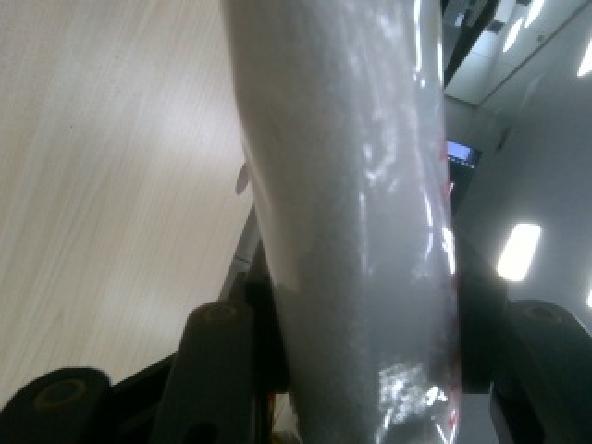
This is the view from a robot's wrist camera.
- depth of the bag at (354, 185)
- 6.1 centimeters
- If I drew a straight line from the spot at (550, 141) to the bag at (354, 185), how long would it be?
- 441.9 centimeters
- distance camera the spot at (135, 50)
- 24.5 centimeters
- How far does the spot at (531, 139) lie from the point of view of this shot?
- 392.5 centimeters
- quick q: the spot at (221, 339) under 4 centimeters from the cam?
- nope
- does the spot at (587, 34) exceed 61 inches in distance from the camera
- yep
